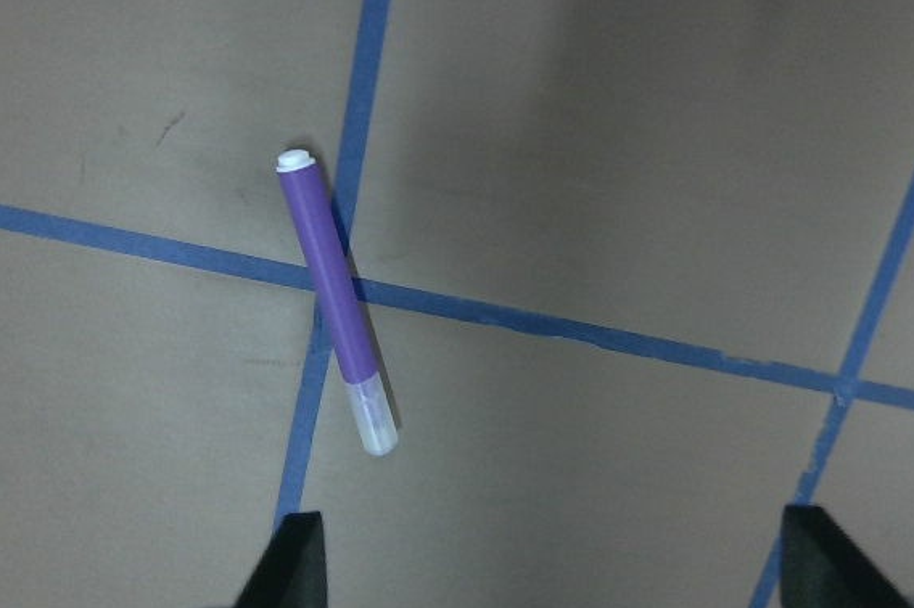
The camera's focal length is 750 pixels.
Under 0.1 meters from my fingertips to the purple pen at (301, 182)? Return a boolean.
false
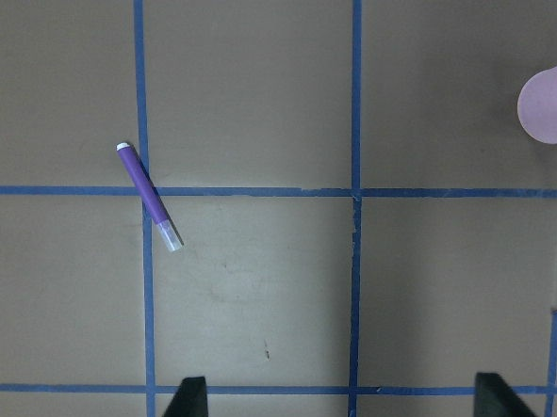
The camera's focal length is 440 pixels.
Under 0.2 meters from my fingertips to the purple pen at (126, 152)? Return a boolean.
false
